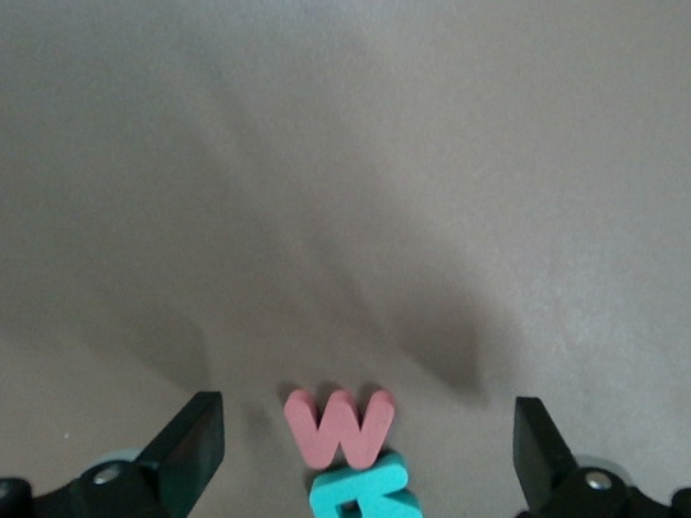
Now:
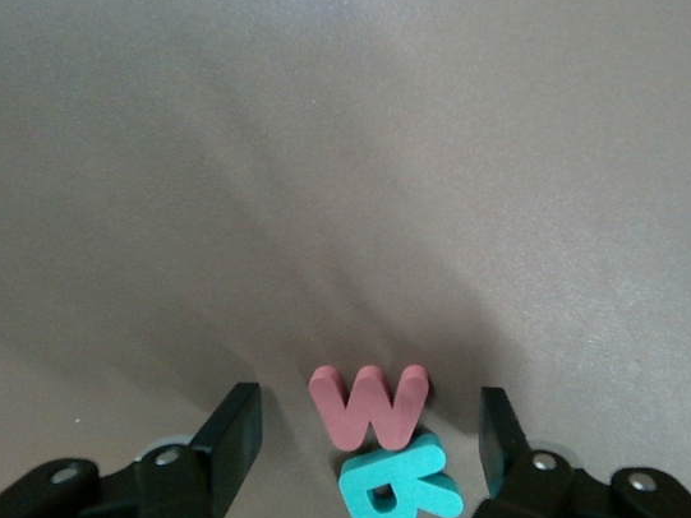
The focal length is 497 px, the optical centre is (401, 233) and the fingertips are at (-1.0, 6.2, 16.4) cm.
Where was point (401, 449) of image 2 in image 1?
[367, 468]
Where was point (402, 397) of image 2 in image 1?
[370, 421]
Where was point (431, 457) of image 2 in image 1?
[394, 475]
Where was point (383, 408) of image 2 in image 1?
[352, 431]
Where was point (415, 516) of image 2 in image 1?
out of view
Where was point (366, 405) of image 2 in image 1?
[336, 428]
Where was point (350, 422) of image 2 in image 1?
[321, 443]
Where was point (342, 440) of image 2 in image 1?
[314, 459]
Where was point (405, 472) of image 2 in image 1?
[371, 489]
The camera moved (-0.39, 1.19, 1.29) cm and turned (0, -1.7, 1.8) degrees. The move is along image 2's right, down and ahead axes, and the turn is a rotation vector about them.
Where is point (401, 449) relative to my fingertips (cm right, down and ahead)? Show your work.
Same point in image 1: (367, 468)
Lens distortion: small
Without the rotation = (367, 468) rotated by (0, 1.7, -1.8) degrees = (389, 468)
Disparity in y = 468 − 449 = 19 px
Pixels from centre = 468 − 233 = 235 px
Depth = (focal length × move down − pixels from centre × move ahead) / disparity = (497 × 1.19 − 235 × 1.29) / 19 = (591.43 − 303.15) / 19 = 288.28 / 19 = 15.2 cm
Right of the camera = (x − centre x) × depth / focal length = (401 − 401) × 15.2 / 497 = 0.0 cm
Down from the camera = (y − centre y) × depth / focal length = (449 − 233) × 15.2 / 497 = 6.6 cm
From the fingertips = (right, down, depth) − fingertips = (0.0, 6.6, 15.2) − (-1.0, 6.2, 16.4) = (1.0, 0.4, -1.2) cm
Between the fingers? yes
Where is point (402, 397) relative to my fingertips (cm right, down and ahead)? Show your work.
Same point in image 1: (370, 421)
Lens distortion: small
Without the rotation = (370, 421) rotated by (0, 1.7, -1.8) degrees = (391, 421)
Disparity in y = 421 − 397 = 24 px
Pixels from centre = 421 − 233 = 188 px
Depth = (focal length × move down − pixels from centre × move ahead) / disparity = (497 × 1.19 − 188 × 1.29) / 24 = (591.43 − 242.52) / 24 = 348.91 / 24 = 14.5 cm
Right of the camera = (x − centre x) × depth / focal length = (402 − 401) × 14.5 / 497 = 0.0 cm
Down from the camera = (y − centre y) × depth / focal length = (397 − 233) × 14.5 / 497 = 4.8 cm
From the fingertips = (right, down, depth) − fingertips = (0.0, 4.8, 14.5) − (-1.0, 6.2, 16.4) = (1.0, -1.4, -1.9) cm
Between the fingers? maybe
